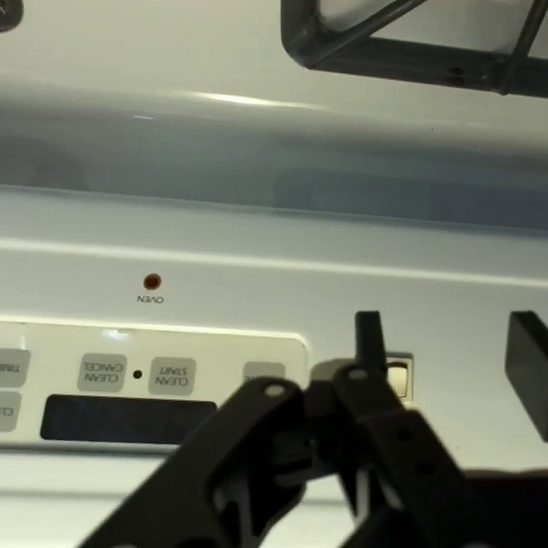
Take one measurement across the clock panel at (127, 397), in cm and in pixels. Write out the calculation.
True size ≈ 5.2 cm
Endpoints: (125, 450), (131, 327)
Apparent size = √((131 − 125)² + (450 − 327)²) = 123 px
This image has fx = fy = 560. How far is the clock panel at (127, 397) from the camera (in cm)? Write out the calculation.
Depth = focal length × true size ÷ apparent size = 560 × 5.2 ÷ 123 = 23.7 cm
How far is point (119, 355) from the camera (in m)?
0.245
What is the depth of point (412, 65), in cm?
33.6
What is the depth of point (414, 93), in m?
0.349
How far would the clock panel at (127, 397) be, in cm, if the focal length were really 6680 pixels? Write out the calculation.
Depth = focal length × true size ÷ apparent size = 6680 × 5.2 ÷ 123 = 282.4 cm
